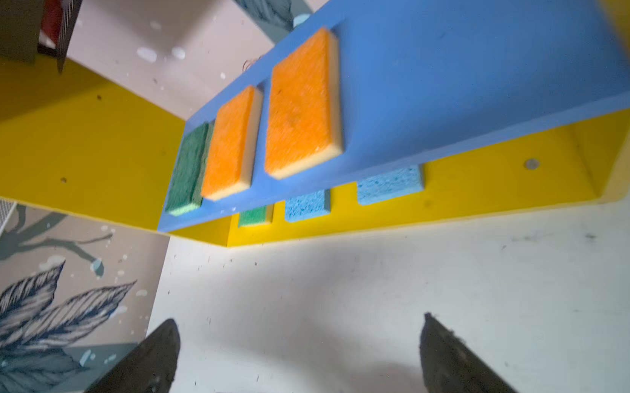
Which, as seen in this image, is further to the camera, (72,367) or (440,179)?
(72,367)

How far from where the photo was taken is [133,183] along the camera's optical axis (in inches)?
14.91

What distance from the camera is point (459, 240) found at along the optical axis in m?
0.260

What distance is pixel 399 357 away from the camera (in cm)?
26.3

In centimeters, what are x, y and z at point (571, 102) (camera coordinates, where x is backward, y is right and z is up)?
(-11.6, 11.1, 3.9)

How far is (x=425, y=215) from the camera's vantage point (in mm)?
274

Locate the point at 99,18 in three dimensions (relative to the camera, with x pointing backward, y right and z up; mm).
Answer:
(-386, -355, 274)

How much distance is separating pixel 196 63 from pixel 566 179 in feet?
1.775

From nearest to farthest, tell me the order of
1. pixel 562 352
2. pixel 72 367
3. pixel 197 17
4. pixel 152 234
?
1. pixel 562 352
2. pixel 197 17
3. pixel 72 367
4. pixel 152 234

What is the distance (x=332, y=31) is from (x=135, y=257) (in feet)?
2.460

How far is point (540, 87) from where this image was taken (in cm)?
12.5

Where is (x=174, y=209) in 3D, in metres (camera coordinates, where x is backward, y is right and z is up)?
(-0.333, -0.189, -0.016)

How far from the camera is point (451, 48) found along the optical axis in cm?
15.9

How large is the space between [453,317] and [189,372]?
46.4 centimetres

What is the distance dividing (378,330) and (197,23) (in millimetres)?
490

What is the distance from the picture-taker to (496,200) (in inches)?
9.41

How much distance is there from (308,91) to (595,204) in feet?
0.778

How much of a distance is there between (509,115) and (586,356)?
0.179 meters

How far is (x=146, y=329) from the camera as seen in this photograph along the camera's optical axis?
2.233 ft

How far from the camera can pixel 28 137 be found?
29.4 cm

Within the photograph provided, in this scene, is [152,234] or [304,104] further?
[152,234]

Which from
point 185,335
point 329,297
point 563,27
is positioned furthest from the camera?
point 185,335
